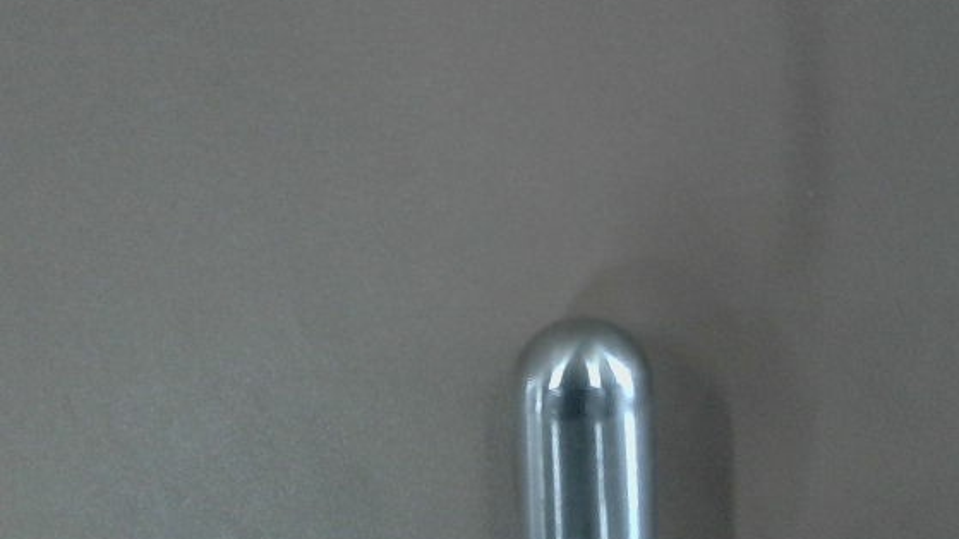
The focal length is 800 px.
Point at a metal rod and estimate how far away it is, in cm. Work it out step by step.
Position in the image: (585, 371)
Endpoints: (523, 471), (650, 468)
Apparent size = √((650 − 523)² + (471 − 468)²) = 127 px
Real size ≈ 2.4 cm
Distance from the camera = focal length × real size / apparent size = 800 × 2.4 / 127 = 15.1 cm
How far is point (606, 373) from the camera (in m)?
0.150
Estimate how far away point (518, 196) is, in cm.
15.4
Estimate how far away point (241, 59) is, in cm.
15.8
